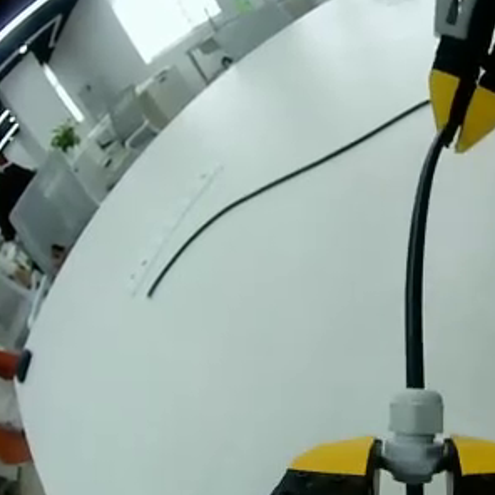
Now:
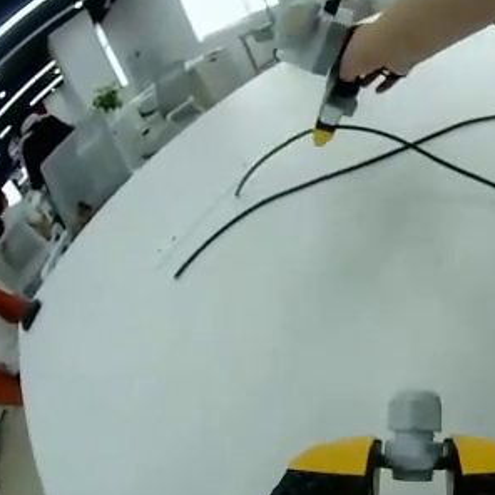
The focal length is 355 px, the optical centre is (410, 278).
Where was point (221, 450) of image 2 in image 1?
[221, 461]
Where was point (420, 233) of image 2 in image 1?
[384, 217]
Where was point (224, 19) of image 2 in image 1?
[169, 37]
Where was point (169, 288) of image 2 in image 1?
[149, 310]
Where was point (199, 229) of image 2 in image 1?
[170, 248]
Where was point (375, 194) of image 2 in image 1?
[335, 186]
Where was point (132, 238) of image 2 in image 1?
[107, 268]
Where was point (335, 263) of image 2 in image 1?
[304, 259]
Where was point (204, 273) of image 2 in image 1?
[180, 290]
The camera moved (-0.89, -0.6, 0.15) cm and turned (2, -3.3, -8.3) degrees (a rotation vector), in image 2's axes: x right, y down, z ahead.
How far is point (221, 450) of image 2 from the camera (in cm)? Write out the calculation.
Same point in image 1: (221, 461)
Lens distortion: too large to triangulate
Estimated depth: about 27.3 cm
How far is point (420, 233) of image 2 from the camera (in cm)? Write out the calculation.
Same point in image 1: (384, 217)
Lens distortion: small
With the camera's turn undone = (384, 217) rotated by (-2, 3.3, 8.3) degrees = (413, 228)
Disparity in x = 413 - 420 = -7 px, too small to triangulate
Estimated depth: about 39.1 cm
